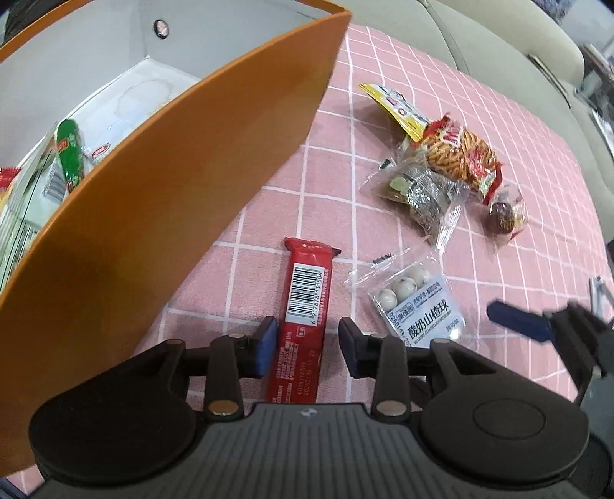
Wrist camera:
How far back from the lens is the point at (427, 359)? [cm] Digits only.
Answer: 9.0
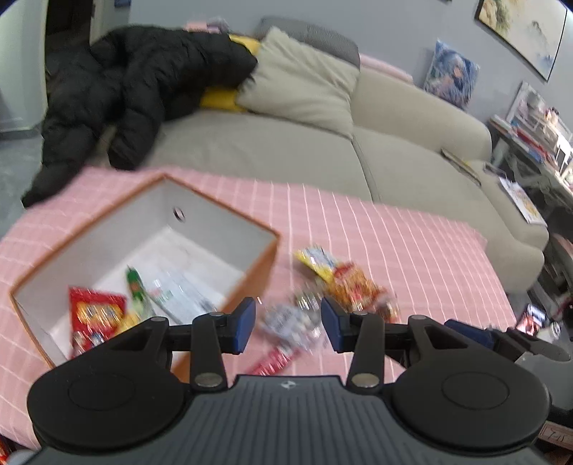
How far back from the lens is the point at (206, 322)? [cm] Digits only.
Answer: 9.5
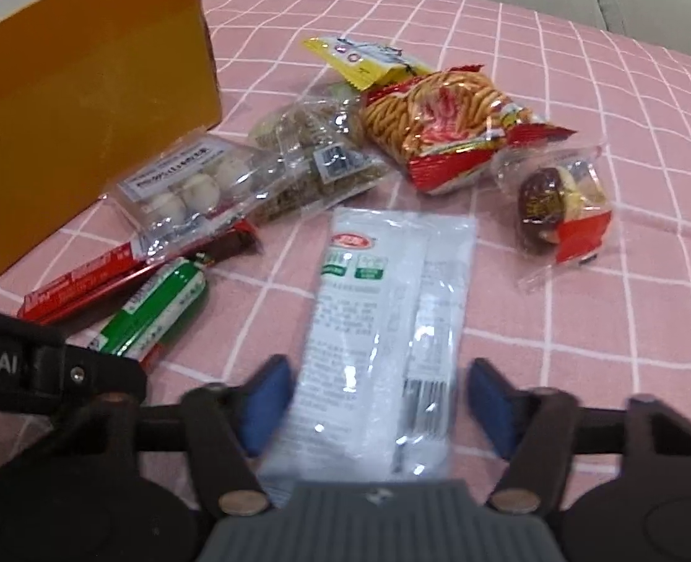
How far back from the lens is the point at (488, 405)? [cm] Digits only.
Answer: 11.2
